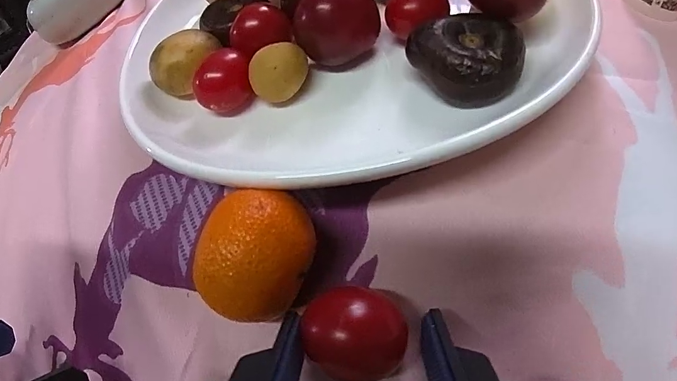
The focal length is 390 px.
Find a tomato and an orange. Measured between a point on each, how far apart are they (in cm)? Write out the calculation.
Tomato: at (354, 333), depth ≈ 10.6 cm
Orange: at (253, 253), depth ≈ 10.6 cm
Gap in the image plane ≈ 3.6 cm
Depth gap = 10.6 - 10.6 = 0.0 cm
Straight-line distance = √(gap in the image plane² + depth gap²) = √(3.6² + 0.0²) = 3.6 cm
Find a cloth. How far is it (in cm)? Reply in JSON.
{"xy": [496, 253], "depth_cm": 13.1}
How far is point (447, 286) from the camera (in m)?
0.129
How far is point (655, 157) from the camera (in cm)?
13.1
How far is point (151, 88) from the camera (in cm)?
17.6
